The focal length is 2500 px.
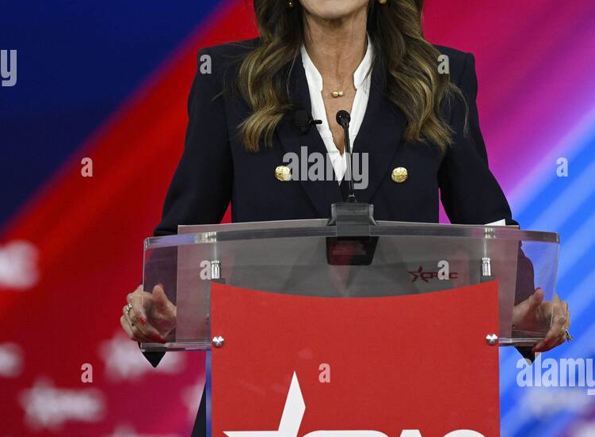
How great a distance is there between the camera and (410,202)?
14.6 ft

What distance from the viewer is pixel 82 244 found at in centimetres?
716

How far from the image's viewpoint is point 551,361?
7.03 metres

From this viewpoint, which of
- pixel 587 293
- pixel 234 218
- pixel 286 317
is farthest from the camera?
pixel 587 293

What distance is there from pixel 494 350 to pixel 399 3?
183 centimetres

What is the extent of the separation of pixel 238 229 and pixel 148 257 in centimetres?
20

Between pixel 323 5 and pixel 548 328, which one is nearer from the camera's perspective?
pixel 548 328

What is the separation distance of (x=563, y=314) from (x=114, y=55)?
3877mm

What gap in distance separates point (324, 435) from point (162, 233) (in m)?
1.53

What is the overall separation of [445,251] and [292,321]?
0.25 m

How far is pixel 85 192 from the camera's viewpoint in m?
7.19

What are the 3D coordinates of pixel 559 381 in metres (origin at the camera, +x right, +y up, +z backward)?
(0.74, -0.46, -7.03)

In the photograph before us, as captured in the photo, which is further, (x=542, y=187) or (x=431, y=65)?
(x=542, y=187)

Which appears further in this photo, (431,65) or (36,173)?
(36,173)

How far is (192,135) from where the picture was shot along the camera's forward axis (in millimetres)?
4662

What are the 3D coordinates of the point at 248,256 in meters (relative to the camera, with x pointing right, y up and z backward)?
(-0.06, -0.05, -3.21)

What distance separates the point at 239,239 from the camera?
3.21 m

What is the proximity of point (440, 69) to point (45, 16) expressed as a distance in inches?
104

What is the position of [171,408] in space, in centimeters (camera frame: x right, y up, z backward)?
(-36, -54, -709)

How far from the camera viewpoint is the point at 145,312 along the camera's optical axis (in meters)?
3.40

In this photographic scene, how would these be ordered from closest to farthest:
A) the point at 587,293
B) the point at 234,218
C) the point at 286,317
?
the point at 286,317, the point at 234,218, the point at 587,293

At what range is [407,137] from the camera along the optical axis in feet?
14.7

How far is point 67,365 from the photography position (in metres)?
7.10
